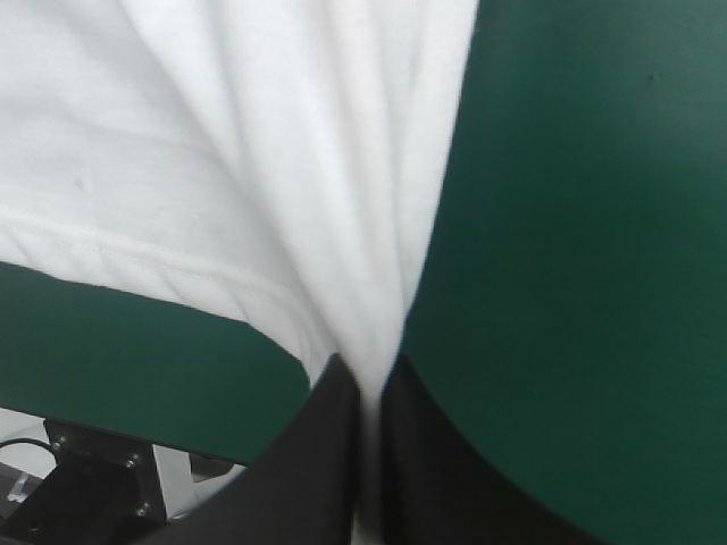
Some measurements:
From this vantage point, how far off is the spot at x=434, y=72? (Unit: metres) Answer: 0.125 metres
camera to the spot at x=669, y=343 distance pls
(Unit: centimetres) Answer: 14.3 centimetres
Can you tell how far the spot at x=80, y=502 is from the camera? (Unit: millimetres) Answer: 308 millimetres
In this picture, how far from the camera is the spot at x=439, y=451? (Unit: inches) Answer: 3.2 inches
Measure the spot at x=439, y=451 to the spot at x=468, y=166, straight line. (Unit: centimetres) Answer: 7.5 centimetres
